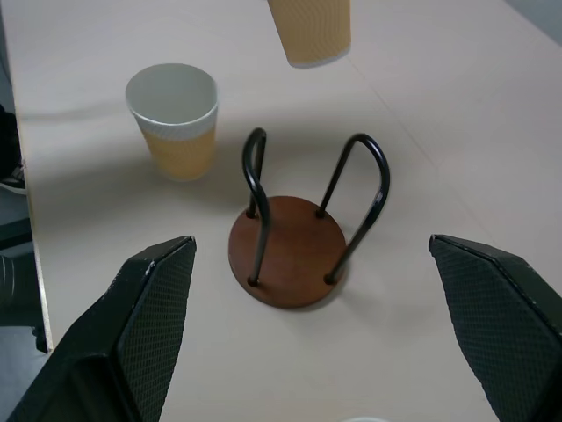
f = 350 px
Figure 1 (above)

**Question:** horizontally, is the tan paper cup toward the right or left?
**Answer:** left

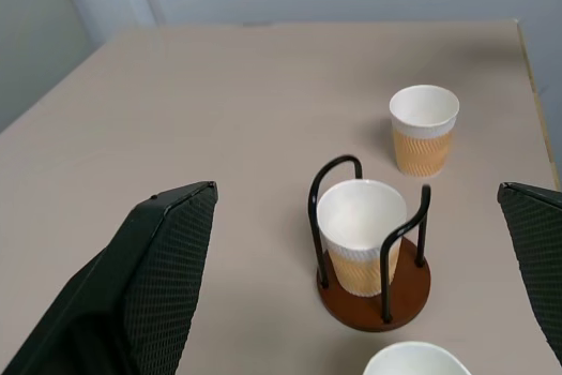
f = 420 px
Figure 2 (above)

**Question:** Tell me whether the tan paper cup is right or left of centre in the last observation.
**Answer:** right

